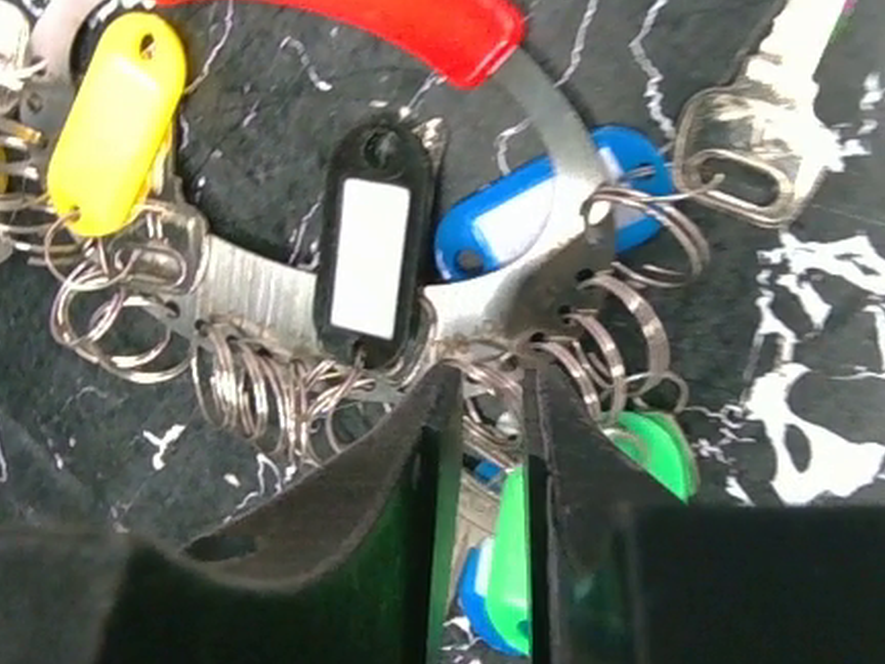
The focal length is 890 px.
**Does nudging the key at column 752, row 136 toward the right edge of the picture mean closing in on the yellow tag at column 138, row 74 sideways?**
no

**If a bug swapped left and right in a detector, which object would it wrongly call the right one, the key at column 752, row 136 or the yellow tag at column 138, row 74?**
the yellow tag

